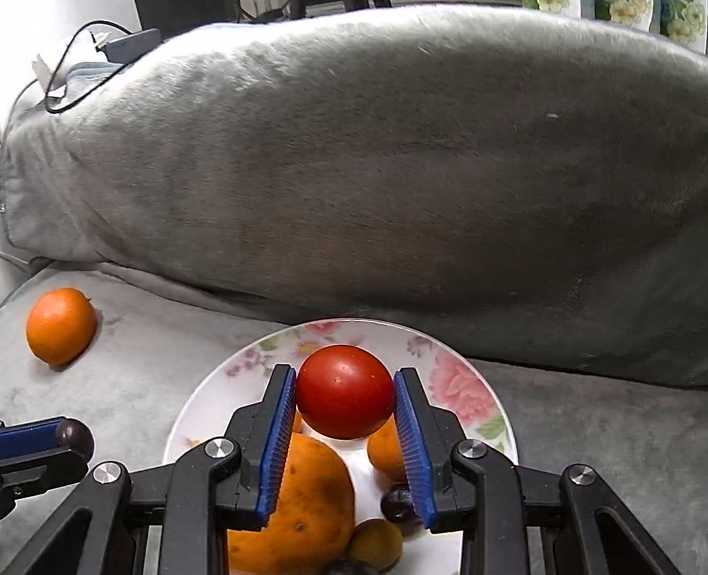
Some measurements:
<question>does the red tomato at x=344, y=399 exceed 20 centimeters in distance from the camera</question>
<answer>no</answer>
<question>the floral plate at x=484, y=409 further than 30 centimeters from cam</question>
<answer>no</answer>
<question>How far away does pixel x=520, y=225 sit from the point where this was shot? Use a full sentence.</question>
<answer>As far as I can tell, pixel x=520, y=225 is 15.7 centimeters from the camera.</answer>
